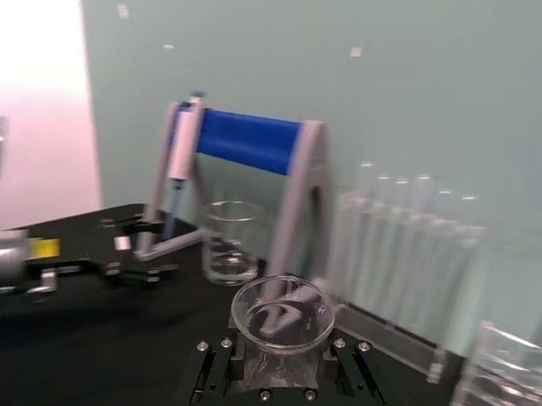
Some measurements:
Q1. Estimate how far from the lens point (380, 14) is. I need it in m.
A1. 0.425

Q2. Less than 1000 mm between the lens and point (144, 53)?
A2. yes

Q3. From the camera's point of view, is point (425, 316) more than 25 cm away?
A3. yes

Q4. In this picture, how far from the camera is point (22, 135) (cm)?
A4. 89.1

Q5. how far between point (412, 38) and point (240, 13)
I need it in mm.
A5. 296

